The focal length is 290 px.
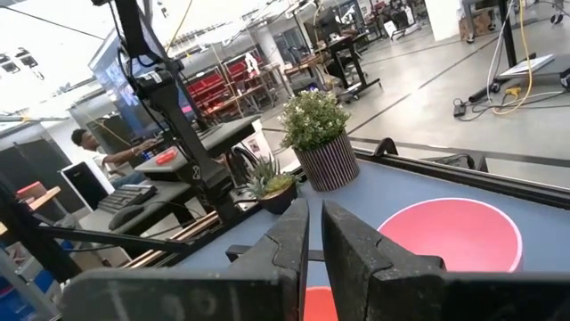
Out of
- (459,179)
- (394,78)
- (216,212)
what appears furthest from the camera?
(394,78)

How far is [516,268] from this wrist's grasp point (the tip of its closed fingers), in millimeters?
227

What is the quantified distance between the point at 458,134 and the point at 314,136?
2.356 metres

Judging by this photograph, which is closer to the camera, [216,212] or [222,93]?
[216,212]

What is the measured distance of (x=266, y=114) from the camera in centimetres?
523.9

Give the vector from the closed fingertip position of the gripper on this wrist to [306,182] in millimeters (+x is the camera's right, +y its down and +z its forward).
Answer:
(41, 38, 697)

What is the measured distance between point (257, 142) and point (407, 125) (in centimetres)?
172.4

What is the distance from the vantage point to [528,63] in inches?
104.50

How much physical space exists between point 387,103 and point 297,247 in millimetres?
4038

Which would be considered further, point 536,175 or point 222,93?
point 222,93

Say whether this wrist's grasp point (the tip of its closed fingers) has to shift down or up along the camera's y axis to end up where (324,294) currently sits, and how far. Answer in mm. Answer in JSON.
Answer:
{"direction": "down", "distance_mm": 99}

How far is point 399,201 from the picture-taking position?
21.49 inches

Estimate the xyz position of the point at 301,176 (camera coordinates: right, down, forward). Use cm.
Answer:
(3.7, 4.2, 81.5)

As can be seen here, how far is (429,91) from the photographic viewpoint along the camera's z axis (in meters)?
3.714

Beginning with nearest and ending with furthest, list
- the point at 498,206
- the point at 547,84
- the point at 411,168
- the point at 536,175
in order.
1. the point at 498,206
2. the point at 411,168
3. the point at 536,175
4. the point at 547,84

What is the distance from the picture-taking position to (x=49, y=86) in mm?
3834

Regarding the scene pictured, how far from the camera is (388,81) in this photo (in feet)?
15.586

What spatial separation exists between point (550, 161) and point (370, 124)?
196.6 centimetres

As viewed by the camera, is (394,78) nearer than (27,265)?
No

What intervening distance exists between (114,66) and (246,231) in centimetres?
98.7

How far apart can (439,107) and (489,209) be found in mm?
3244

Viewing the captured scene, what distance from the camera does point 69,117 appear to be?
12.788 feet

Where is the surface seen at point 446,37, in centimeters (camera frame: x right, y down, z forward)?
(282.7, -223.2, 509.7)

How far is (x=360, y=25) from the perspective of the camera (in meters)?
5.285

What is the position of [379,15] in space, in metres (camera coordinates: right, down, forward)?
(1.777, -2.843, 5.559)

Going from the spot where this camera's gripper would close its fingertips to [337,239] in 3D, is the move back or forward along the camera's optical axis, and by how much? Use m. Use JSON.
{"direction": "back", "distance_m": 0.026}

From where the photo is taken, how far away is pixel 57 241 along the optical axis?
59.3cm
